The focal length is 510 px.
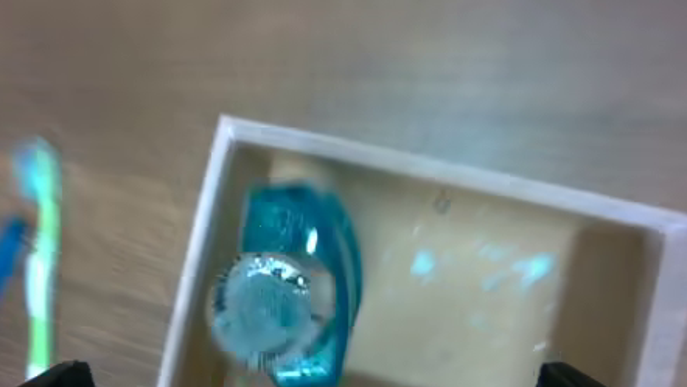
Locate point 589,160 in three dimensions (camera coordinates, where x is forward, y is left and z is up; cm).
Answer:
(29.8, -14.0, 1.9)

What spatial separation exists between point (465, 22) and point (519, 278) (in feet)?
0.504

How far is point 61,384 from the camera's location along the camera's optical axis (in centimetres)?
8.1

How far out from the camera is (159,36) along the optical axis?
31.8 cm

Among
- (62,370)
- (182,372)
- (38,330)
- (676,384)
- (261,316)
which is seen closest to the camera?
(62,370)

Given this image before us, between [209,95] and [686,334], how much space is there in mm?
309

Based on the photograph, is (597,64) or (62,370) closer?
(62,370)

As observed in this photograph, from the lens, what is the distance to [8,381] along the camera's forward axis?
12.22 inches

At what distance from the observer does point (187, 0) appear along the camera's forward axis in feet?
1.045

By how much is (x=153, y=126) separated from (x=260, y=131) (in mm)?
137

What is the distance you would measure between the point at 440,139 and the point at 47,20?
268mm

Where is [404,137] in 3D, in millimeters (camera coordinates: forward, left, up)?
(305, -36, 33)

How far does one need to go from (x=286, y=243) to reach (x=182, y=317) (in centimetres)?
7.0

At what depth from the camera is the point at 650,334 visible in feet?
0.666

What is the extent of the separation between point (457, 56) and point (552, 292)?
0.483 ft

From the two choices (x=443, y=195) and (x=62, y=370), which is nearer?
(x=62, y=370)

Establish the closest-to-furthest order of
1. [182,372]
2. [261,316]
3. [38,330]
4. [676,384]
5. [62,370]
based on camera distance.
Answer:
[62,370] → [261,316] → [182,372] → [676,384] → [38,330]

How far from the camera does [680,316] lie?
0.291m

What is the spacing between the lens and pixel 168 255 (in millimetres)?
309

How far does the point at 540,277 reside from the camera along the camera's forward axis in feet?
0.966

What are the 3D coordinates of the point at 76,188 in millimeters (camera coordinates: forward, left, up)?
(315, 173, 3)

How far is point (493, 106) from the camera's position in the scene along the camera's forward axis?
0.304 meters

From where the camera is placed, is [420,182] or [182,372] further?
[420,182]
